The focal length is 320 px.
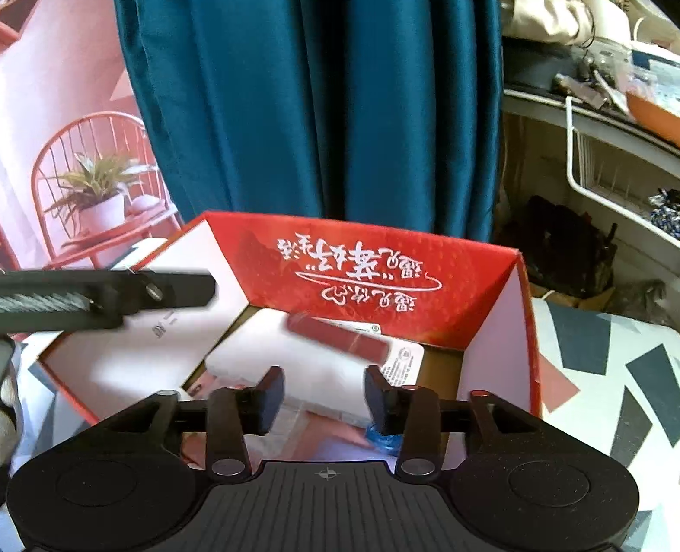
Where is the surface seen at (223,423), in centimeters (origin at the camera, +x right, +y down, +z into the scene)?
(-2.8, 3.6, 7.0)

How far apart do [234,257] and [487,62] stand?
374 millimetres

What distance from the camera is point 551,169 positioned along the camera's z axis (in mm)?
692

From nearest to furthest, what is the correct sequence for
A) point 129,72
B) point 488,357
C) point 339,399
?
1. point 488,357
2. point 339,399
3. point 129,72

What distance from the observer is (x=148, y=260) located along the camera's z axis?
0.251 meters

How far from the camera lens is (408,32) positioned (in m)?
0.251

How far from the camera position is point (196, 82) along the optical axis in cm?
31.9

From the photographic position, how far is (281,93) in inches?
12.34

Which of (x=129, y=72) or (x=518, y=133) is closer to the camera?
(x=129, y=72)

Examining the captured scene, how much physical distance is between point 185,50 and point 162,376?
0.366 m

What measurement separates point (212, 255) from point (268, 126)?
16.2cm

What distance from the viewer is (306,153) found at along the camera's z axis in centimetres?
36.8

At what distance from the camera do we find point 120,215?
0.741 m

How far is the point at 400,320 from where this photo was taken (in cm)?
29.1

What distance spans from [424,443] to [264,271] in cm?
27.7

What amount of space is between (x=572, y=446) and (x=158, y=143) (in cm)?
51.0

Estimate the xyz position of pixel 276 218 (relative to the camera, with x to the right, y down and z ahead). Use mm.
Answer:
(-56, -52, 283)

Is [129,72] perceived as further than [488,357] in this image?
Yes

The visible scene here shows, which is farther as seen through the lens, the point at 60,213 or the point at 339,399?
the point at 60,213

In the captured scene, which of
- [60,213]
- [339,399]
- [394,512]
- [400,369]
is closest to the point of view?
[394,512]

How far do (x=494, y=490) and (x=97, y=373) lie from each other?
26.1cm

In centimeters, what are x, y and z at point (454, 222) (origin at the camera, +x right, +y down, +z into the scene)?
(15.4, -7.4, 41.5)

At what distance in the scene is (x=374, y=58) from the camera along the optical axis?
11.10 inches
